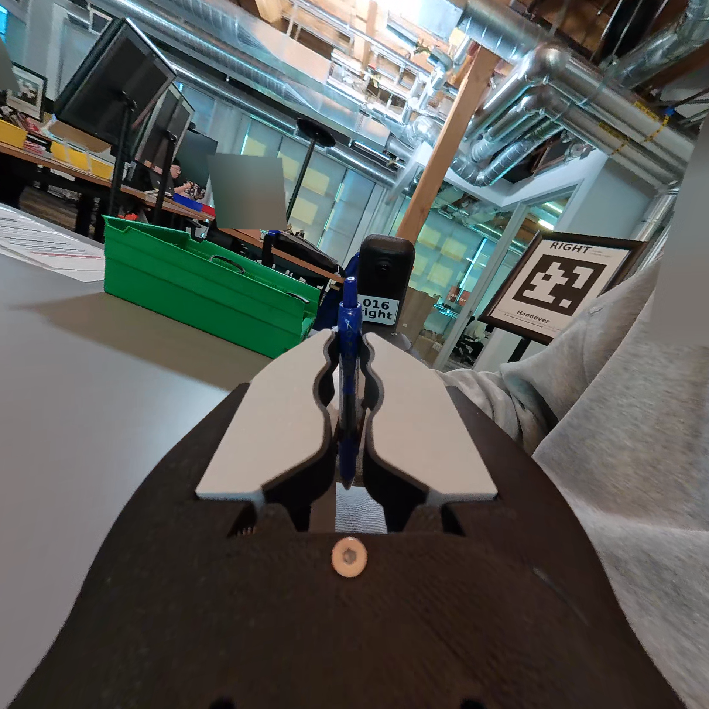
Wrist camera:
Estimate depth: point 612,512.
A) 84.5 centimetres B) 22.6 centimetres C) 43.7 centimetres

B

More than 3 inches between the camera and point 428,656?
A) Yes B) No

B

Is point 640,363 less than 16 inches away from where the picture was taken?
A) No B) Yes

B

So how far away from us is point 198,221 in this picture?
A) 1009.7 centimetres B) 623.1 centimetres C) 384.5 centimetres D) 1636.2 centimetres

C

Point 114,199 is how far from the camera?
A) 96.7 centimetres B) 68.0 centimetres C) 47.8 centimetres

A

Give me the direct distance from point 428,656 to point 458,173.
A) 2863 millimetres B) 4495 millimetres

B

